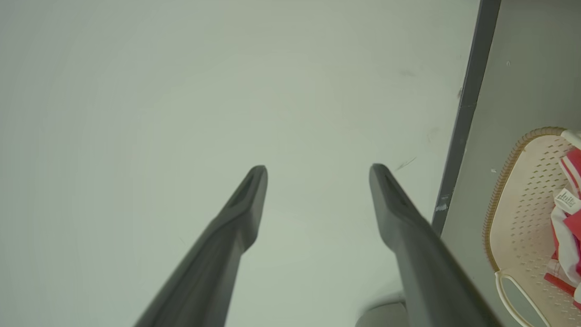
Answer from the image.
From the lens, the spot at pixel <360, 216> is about 80.0 cm away.
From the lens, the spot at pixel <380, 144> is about 64.1 cm away.
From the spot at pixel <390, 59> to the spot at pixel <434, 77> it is 12.3 cm.
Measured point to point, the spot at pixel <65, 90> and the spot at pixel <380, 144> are 65.5 cm apart.
